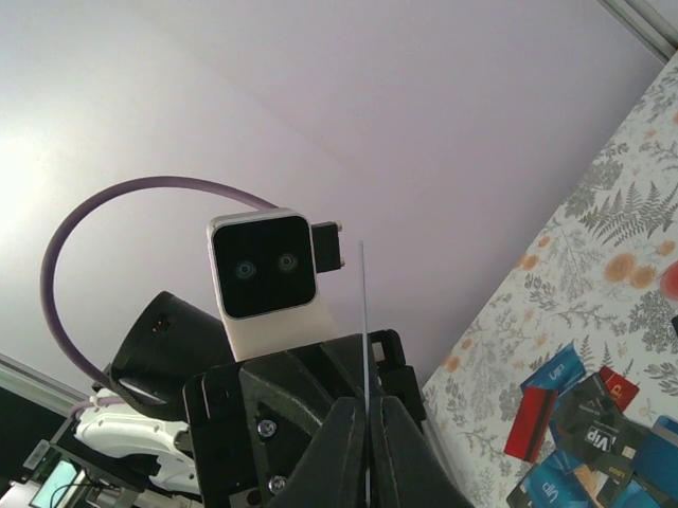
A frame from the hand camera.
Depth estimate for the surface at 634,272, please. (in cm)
49.9 centimetres

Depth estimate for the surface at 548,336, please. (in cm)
56.7 centimetres

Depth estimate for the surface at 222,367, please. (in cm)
18.6 centimetres

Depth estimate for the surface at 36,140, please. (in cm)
67.0 centimetres

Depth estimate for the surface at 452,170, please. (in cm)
72.2 centimetres

